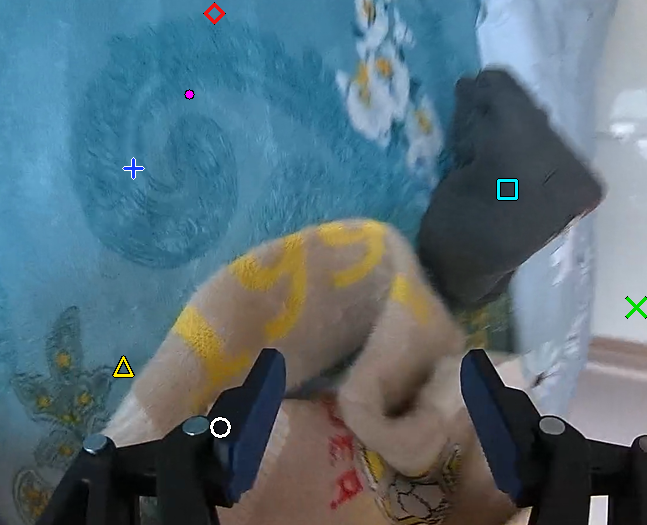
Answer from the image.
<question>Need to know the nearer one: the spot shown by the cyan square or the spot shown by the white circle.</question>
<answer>spot shown by the white circle</answer>
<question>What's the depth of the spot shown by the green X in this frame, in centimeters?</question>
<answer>116.4</answer>
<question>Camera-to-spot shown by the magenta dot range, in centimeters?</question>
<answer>18.5</answer>
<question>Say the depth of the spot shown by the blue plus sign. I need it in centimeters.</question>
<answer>16.9</answer>
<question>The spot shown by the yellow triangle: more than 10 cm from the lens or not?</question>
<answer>Yes.</answer>
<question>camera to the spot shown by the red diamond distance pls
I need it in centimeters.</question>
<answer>18.5</answer>
